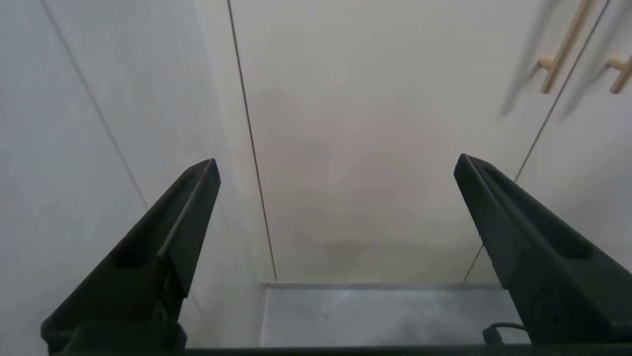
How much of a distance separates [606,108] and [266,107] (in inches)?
17.50

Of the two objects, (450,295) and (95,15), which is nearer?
(95,15)

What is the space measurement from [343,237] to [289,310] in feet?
0.882

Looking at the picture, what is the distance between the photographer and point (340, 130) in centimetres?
42.6

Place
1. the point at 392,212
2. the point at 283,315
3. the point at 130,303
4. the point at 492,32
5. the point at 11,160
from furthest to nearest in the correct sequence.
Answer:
1. the point at 283,315
2. the point at 392,212
3. the point at 492,32
4. the point at 11,160
5. the point at 130,303

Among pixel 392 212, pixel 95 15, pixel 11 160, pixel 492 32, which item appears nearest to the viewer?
pixel 11 160

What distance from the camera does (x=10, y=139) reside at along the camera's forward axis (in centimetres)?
13.8

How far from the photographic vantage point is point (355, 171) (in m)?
0.475

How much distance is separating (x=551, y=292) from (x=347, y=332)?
0.702 meters

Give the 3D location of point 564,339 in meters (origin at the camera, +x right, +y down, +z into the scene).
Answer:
(0.056, 0.036, 0.071)

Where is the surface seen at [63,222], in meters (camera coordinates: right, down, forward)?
(-0.135, 0.022, 0.167)

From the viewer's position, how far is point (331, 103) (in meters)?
0.400

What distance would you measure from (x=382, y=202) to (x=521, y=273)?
0.437 metres

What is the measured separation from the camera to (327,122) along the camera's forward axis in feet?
1.369

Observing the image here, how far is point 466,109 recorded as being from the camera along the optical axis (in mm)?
410

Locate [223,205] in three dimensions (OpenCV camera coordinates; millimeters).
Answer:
(-123, 32, 423)

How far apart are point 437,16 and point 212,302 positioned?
1.360ft

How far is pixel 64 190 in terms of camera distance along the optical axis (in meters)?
0.167

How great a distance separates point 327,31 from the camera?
1.122 feet

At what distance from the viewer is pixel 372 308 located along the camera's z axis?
0.741m

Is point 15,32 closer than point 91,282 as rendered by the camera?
No

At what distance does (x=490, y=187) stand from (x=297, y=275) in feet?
1.955

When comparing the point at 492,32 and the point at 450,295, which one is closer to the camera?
the point at 492,32
